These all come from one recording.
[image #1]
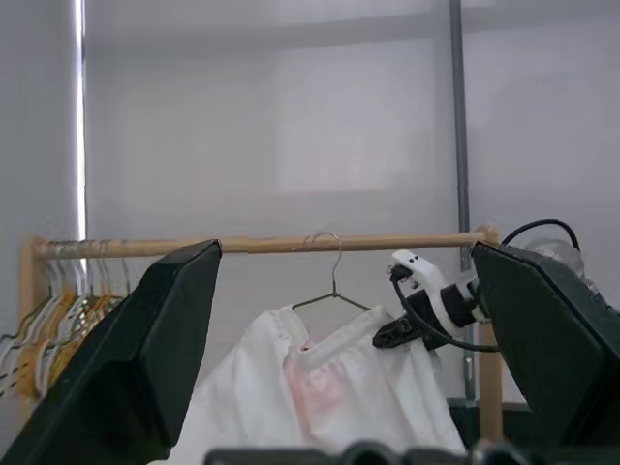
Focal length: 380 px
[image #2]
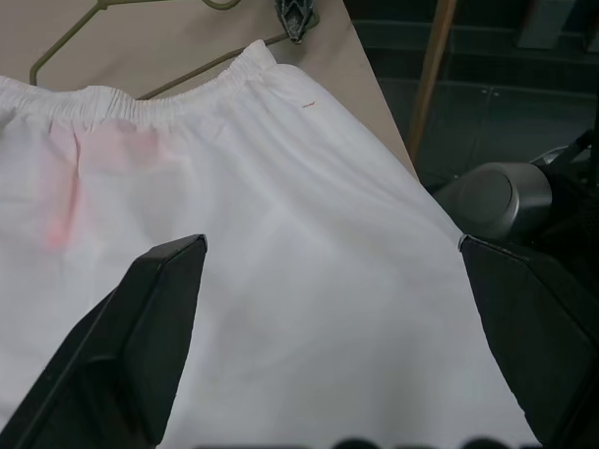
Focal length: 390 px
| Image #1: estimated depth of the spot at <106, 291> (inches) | 25.5 |
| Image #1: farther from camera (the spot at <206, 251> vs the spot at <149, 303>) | spot at <206, 251> |
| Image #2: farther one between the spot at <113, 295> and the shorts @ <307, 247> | shorts @ <307, 247> |
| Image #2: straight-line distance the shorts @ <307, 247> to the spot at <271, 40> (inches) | 8.7 |
